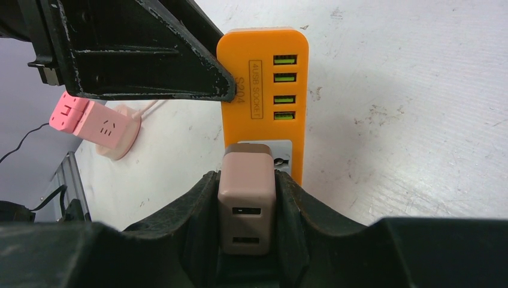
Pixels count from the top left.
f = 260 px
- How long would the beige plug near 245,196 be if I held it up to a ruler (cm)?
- 5.5 cm.
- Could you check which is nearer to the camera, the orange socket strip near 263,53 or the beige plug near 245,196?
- The beige plug.
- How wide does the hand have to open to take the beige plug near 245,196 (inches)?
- 1.0 in.
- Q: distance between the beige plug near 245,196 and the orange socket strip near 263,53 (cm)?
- 7.4 cm.
